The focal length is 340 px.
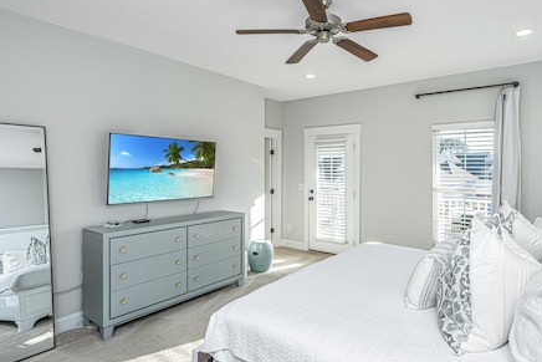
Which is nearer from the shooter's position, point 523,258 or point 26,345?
point 523,258

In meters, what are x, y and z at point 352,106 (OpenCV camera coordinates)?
(1.24, -1.11, 5.01)

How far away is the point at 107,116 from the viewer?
3349 millimetres

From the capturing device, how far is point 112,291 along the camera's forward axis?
2.90m

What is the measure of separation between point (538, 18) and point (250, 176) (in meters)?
3.45

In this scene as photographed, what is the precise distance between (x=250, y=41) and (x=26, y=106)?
1865mm

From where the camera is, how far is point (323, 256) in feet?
17.2

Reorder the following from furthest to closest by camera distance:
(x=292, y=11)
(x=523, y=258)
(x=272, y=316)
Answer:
1. (x=292, y=11)
2. (x=272, y=316)
3. (x=523, y=258)

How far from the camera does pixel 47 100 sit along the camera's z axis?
3.01 metres

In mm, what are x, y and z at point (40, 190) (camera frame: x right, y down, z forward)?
(-1772, 84, 2875)

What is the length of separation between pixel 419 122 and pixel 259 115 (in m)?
2.16

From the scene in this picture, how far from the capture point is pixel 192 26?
9.64 feet

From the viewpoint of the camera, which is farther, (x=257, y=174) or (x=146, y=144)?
(x=257, y=174)

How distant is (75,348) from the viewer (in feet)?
9.07

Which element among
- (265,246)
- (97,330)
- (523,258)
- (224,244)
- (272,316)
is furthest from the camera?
(265,246)

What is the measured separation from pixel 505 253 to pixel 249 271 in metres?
3.63

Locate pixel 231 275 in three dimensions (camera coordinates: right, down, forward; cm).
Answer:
(-42, 107, 387)

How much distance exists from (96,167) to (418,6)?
3.00m

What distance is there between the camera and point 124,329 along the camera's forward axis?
9.99 feet

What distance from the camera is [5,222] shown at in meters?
2.69

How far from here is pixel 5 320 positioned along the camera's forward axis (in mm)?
2649

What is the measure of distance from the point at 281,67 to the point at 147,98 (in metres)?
1.47
